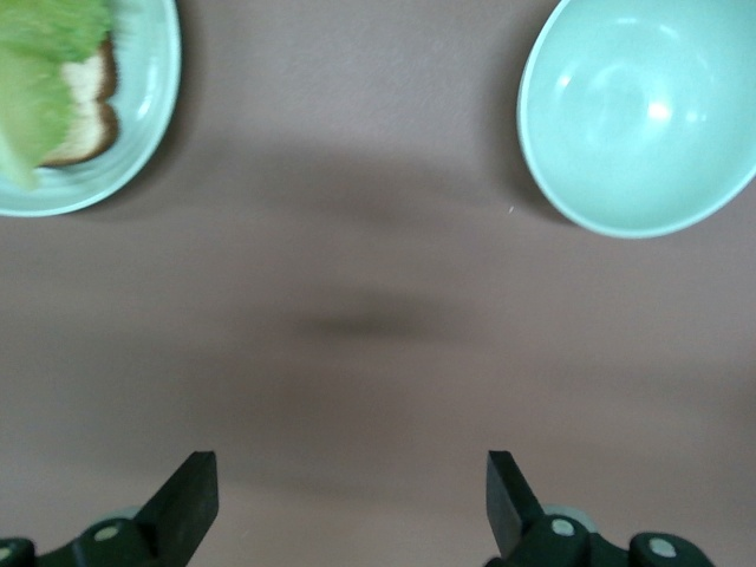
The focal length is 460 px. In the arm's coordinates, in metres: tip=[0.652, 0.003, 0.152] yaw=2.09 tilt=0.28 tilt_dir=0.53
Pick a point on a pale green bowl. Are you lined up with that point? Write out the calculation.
Pale green bowl: at (638, 118)
Spot straight below the gripper: (364, 297)
Gap right in the picture ≈ 0.163 m
Gap up in the picture ≈ 0.111 m
Picture right, in the arm's axes = (cos(yaw), sin(yaw)) = (cos(2.09), sin(2.09)) = (-0.496, 0.868)
Picture up, in the arm's axes = (-sin(yaw), cos(yaw)) = (-0.868, -0.496)
Move = gap right * picture right + gap up * picture up = 0.163 * (-0.496, 0.868) + 0.111 * (-0.868, -0.496) = (-0.177, 0.086) m
New position = tip + move = (0.652, 0.003) + (-0.177, 0.086) = (0.475, 0.089) m
Distance to move = sqrt((-0.177)^2 + 0.086^2) = 0.197 m
Lined up (within 0.02 m)? 0.197 >= 0.02, so no
